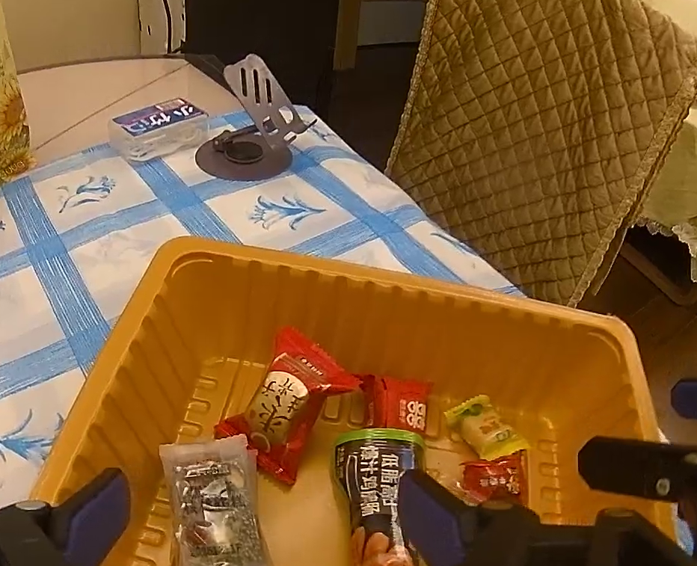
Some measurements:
Q1. Find the distance between pixel (413, 143) and the camera. Tell me briefly.
A1. The z-distance from the camera to pixel (413, 143) is 90.0 centimetres.

Q2. I'd like to know which is nearer the camera: pixel (677, 125) or pixel (176, 231). Tell me briefly.
A2. Out of pixel (677, 125) and pixel (176, 231), closest to the camera is pixel (176, 231).

Q3. Distance from camera to pixel (309, 138): does it exceed 100 centimetres? Reply YES or NO.
A3. NO

Q4. What depth would a depth sensor at the camera report for pixel (531, 37)? Tell me briefly.
A4. The camera is separated from pixel (531, 37) by 70.2 centimetres.

Q5. distance camera pixel (503, 152)
Tell me briefly.
A5. Measured from the camera, pixel (503, 152) is 79.7 centimetres away.

Q6. Tell me the distance from the viewpoint to pixel (305, 512). Tell me briefly.
A6. Pixel (305, 512) has a depth from the camera of 25.5 centimetres.

